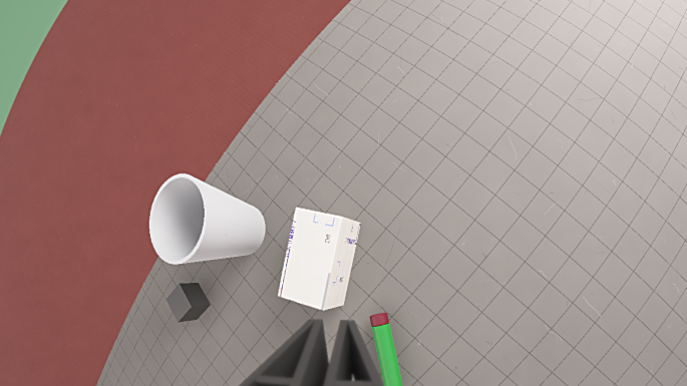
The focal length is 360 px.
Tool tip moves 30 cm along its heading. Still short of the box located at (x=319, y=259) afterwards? No.
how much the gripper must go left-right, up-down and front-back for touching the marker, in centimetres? 1.2 cm to the right, 15.0 cm down, 15.8 cm forward.
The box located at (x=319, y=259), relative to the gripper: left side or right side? Left.
